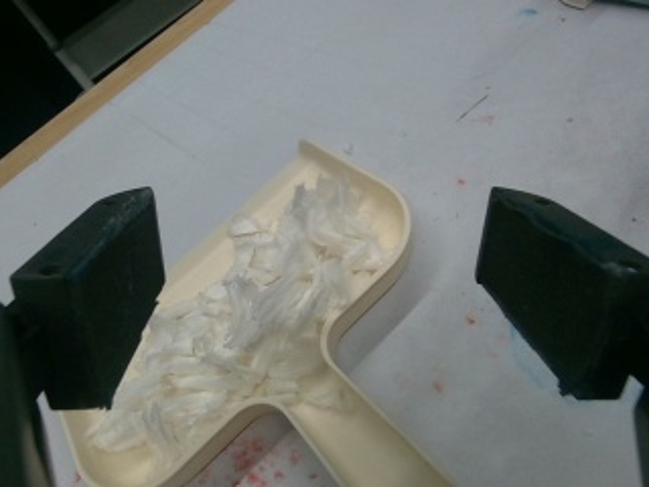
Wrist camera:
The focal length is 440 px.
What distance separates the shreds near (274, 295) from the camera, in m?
0.174 m

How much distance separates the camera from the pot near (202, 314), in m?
not in the image

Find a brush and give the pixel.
brush not visible

